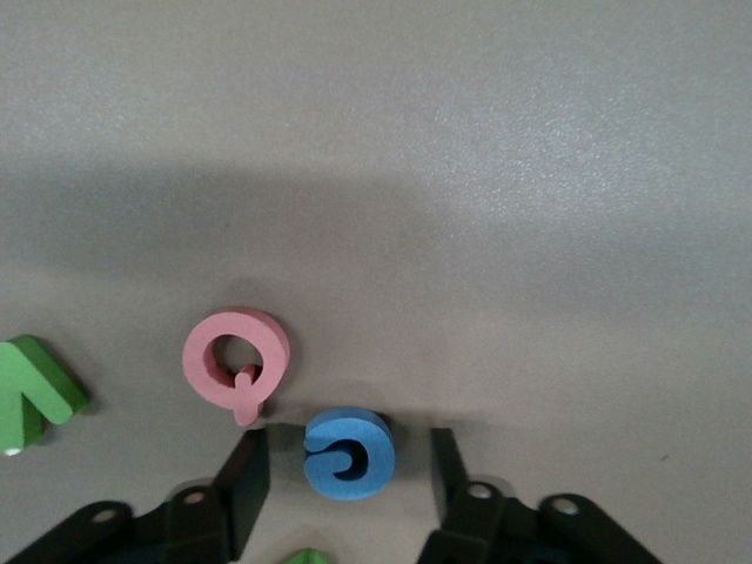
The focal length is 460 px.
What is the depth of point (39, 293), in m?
0.143
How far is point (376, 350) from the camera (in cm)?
15.2
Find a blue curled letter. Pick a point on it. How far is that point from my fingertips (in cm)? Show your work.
Where the fingertips would meet: at (348, 449), depth ≈ 16.4 cm
Blue curled letter: at (348, 454), depth ≈ 15.1 cm
Ahead = object depth - fingertip depth = 15.1 - 16.4 = -1.3 cm
Right of the fingertips ≈ 0.1 cm
Down from the fingertips ≈ -0.3 cm
Total distance = √(ahead² + right² + down²) = √((-1.3)² + 0.1² + (-0.3)²) = 1.3 cm
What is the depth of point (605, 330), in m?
0.153
